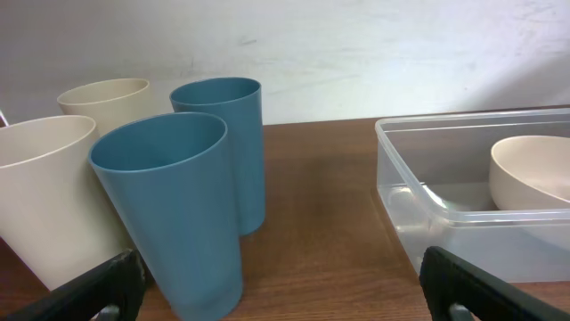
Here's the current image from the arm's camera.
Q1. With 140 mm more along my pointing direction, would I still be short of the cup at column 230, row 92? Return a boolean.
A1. True

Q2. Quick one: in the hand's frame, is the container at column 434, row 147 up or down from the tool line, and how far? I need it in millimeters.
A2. down by 78

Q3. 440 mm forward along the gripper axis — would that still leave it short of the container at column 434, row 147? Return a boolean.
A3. False

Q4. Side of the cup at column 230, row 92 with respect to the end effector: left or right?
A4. left

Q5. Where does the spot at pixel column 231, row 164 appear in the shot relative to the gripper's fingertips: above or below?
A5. Above

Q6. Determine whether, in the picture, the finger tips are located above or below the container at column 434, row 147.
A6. Below

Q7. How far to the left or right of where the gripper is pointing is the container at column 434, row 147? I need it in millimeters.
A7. right by 195

